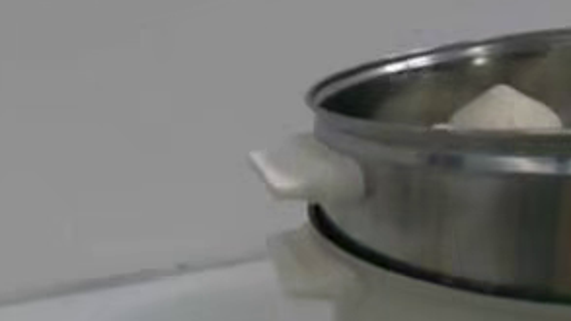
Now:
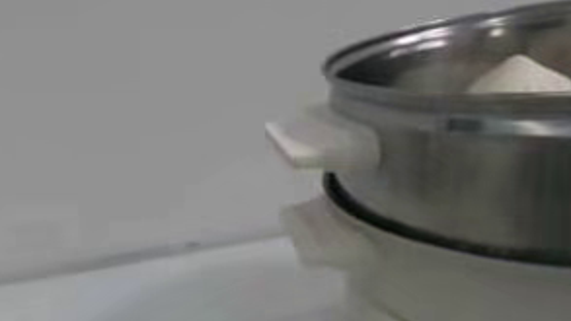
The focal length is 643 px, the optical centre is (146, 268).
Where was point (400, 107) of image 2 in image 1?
[382, 141]
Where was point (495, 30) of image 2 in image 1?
[479, 59]
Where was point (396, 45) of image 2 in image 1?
[382, 73]
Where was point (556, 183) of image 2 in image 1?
[539, 219]
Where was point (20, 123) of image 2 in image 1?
[6, 146]
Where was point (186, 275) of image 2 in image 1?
[172, 299]
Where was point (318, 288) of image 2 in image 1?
[305, 314]
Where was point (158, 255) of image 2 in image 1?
[145, 279]
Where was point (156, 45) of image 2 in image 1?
[143, 70]
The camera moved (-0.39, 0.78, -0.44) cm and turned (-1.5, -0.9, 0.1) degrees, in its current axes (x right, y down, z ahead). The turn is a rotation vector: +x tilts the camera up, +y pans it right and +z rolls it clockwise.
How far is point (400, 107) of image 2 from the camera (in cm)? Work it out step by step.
In image 1: (382, 141)
Lens distortion: small
Without the rotation = (382, 141) rotated by (1.5, 0.9, -0.1) degrees = (395, 122)
Disparity in y = 122 − 107 = 15 px
Pixels from centre = 122 − 268 = -146 px
Depth = (focal length × move down − pixels from centre × move ahead) / disparity = (643 × 0.78 − (-146) × (-0.44)) / 15 = (501.54 − 64.24) / 15 = 437.3 / 15 = 29.2 cm
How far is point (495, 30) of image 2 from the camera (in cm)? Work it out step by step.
In image 1: (479, 59)
Lens distortion: small
Without the rotation = (479, 59) rotated by (1.5, 0.9, -0.1) degrees = (495, 38)
Disparity in y = 38 − 30 = 8 px, too small to triangulate
Estimated depth ≈ 45.8 cm
